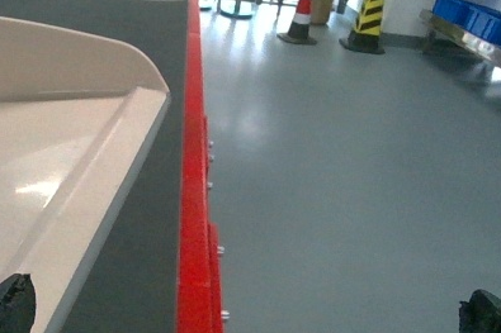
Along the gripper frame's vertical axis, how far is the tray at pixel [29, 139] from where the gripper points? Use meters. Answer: down by 0.067 m
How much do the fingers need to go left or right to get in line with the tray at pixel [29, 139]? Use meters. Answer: left by 0.105 m
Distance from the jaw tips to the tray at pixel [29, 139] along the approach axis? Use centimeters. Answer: 18.5 cm
